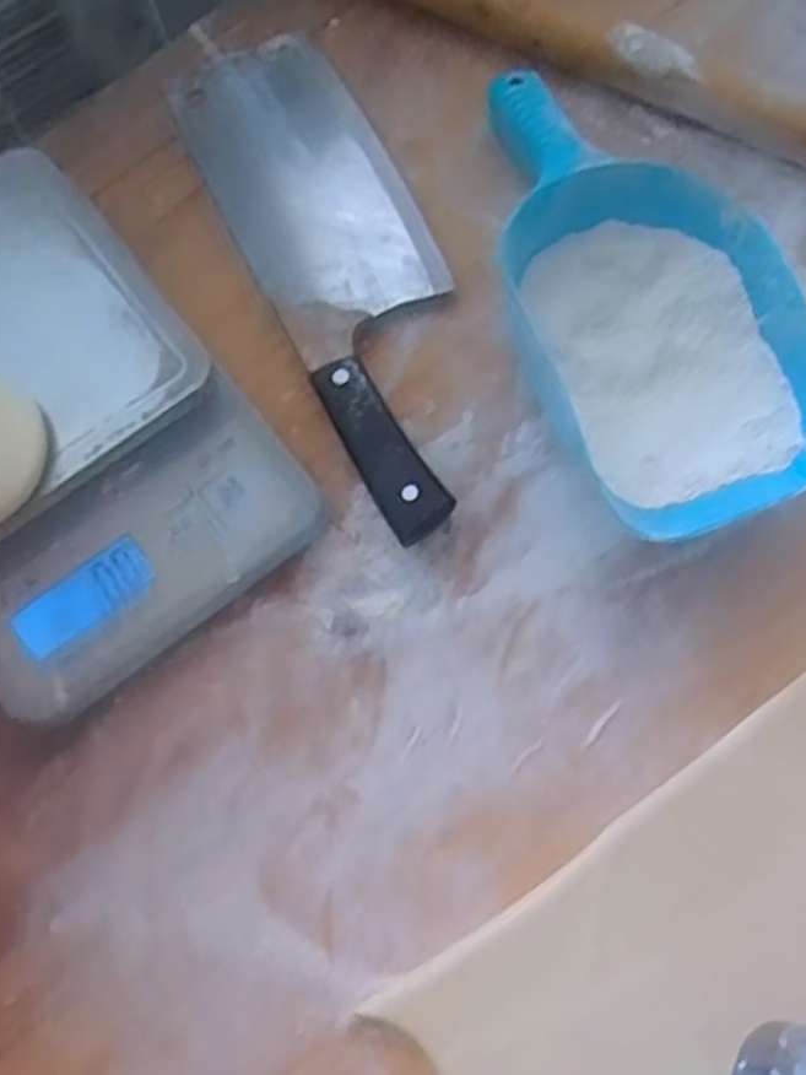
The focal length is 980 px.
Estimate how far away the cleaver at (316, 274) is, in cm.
48.6
